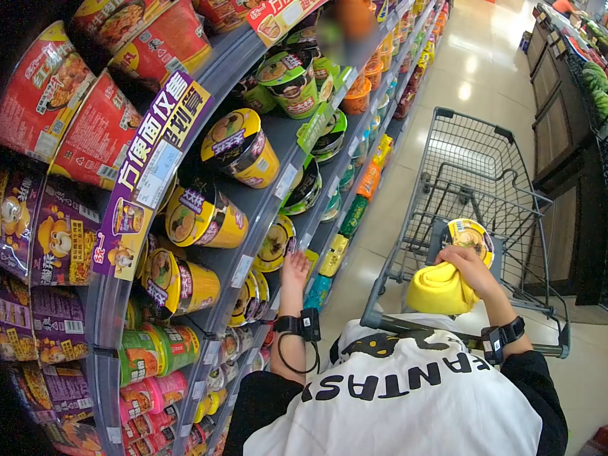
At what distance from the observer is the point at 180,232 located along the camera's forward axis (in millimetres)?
344

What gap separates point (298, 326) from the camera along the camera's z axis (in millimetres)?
453

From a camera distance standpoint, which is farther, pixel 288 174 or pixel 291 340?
pixel 288 174

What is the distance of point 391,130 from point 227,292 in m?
1.270

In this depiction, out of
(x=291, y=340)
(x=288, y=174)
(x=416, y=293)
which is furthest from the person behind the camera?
(x=288, y=174)

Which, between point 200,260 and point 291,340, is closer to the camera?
point 291,340

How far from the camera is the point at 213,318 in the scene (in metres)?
0.439

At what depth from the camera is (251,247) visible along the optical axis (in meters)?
0.476

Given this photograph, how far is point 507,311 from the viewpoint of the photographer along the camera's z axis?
0.830 feet

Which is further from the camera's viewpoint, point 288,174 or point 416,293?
point 288,174

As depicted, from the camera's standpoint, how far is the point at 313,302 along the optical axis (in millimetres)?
1083

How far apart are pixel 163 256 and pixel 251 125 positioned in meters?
0.264

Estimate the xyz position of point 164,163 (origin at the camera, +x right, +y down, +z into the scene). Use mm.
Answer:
(-165, -74, 231)

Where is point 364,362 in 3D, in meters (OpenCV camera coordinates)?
(0.071, 0.170, 0.253)

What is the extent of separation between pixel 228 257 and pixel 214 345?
0.699ft

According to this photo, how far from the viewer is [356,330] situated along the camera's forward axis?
1.599 ft

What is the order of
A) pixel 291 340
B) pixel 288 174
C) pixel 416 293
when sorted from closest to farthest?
1. pixel 416 293
2. pixel 291 340
3. pixel 288 174

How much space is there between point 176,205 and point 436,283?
445 millimetres

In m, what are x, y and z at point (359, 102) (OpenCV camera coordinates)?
(0.183, -0.445, 0.720)

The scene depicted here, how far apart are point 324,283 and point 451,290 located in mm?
806

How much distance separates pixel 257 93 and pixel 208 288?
0.428m

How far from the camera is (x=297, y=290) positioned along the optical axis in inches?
20.62

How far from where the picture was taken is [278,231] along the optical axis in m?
0.658
